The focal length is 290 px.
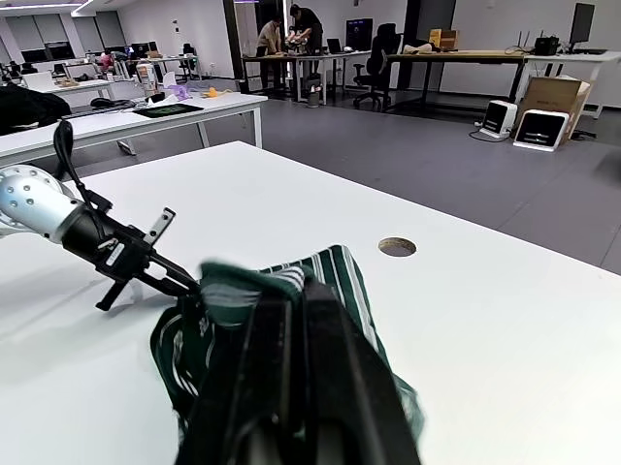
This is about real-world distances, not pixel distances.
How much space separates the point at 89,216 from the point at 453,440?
1.237 ft

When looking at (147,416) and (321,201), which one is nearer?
(147,416)

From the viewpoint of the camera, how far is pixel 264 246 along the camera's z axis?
1.424ft

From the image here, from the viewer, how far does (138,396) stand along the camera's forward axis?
25.5 centimetres

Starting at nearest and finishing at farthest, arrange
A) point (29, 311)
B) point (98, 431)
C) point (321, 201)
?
point (98, 431) → point (29, 311) → point (321, 201)

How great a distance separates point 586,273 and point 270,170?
561 millimetres

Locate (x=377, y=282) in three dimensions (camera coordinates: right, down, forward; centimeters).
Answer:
(8.5, 3.6, 35.5)

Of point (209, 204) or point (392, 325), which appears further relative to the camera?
point (209, 204)

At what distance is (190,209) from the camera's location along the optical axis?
0.541 m

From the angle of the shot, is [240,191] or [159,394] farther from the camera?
[240,191]

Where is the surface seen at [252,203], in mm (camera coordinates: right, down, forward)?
(-102, -91, 547)

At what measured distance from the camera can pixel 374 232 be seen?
0.440 metres

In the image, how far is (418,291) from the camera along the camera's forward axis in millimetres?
339

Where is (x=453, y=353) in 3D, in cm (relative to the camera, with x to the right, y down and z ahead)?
(13.6, 9.4, 27.5)

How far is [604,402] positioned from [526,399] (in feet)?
0.207

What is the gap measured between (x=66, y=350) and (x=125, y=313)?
6.2 centimetres

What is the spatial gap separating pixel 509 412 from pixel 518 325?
0.099 meters

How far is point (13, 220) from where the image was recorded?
0.918 ft

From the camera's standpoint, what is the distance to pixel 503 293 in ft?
1.087

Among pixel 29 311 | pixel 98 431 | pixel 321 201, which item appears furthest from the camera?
pixel 321 201

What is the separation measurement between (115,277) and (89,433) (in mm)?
136

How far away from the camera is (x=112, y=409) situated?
0.247 m

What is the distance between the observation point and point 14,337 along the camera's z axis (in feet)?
1.033
